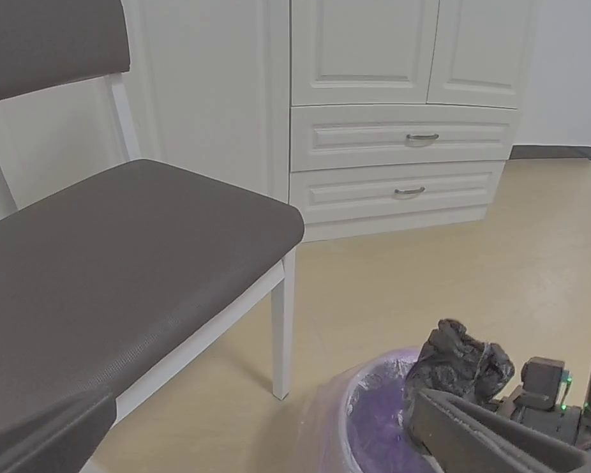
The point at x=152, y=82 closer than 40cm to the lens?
No
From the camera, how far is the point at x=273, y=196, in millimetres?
947mm
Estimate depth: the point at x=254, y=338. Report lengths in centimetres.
76.7cm
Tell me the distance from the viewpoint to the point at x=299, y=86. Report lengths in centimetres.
77.5cm
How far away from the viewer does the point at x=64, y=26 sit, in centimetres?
36.4cm
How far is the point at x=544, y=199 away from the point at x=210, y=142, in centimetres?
156.4cm
